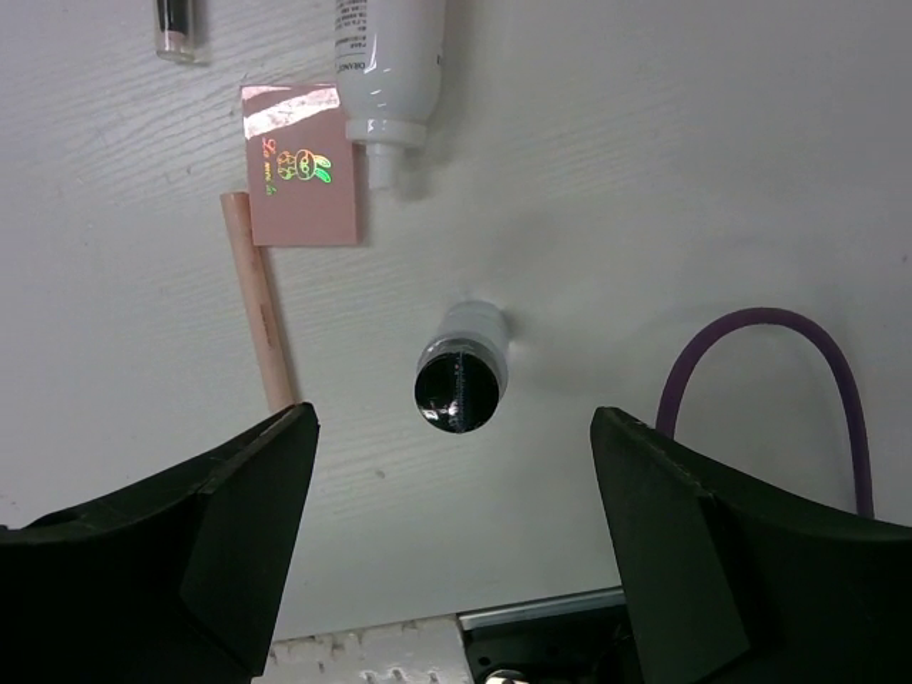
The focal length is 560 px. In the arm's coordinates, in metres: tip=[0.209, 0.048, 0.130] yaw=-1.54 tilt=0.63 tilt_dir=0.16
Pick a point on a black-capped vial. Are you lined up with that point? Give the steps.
Black-capped vial: pixel (460, 384)
Where the gripper would land if it went straight down: (464, 374)
Offset right in the image ≈ -0.001 m
Offset up in the image ≈ -0.003 m
Image right, in the arm's axes = (cos(yaw), sin(yaw)) = (cos(-1.54), sin(-1.54)) = (0.031, -1.000)
Image up, in the arm's axes = (-sin(yaw), cos(yaw)) = (1.000, 0.031)
Move = offset right × image right + offset up × image up = -0.001 × (0.031, -1.000) + (-0.003) × (1.000, 0.031) = (-0.003, 0.001) m
New position = tip + move = (0.209, 0.048) + (-0.003, 0.001) = (0.206, 0.049) m
Distance to move = √((-0.003)² + 0.001²) = 0.003 m
Lined up (within 0.02 m)? 0.003 < 0.02, so yes
